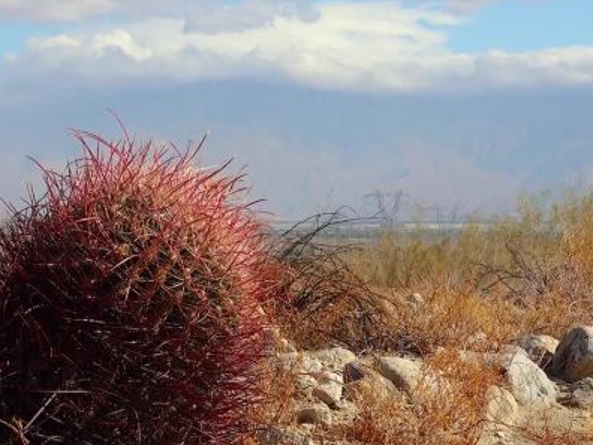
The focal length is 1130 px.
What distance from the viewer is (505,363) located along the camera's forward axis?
10027mm

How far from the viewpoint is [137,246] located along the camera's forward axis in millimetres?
5186

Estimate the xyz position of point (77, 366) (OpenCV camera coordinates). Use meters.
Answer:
(-1.01, 0.66, 5.24)

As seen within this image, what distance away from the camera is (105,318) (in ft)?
17.0

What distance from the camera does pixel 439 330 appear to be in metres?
11.2

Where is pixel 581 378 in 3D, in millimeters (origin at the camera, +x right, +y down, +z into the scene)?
(2839, 1550, 11256)

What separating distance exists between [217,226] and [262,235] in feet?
2.02

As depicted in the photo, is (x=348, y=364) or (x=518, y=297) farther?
(x=518, y=297)

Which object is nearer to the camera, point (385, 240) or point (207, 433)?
point (207, 433)

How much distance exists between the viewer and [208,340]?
5252 millimetres

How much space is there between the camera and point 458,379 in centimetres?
836

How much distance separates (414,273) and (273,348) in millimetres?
13712

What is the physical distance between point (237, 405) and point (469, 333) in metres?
6.12

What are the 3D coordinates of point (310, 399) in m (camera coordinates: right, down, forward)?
(0.11, 1.33, 8.55)

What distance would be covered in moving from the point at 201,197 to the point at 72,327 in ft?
2.81

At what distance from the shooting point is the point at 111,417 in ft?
17.5

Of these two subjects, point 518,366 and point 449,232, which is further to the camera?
point 449,232

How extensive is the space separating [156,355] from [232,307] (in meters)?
0.42

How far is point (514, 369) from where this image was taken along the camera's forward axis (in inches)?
394

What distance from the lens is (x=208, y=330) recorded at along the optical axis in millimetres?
5235

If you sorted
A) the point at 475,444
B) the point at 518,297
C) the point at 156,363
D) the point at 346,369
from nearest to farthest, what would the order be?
1. the point at 156,363
2. the point at 475,444
3. the point at 346,369
4. the point at 518,297

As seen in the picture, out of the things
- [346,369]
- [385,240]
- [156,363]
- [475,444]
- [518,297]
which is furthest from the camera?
[385,240]

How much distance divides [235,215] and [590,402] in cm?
571
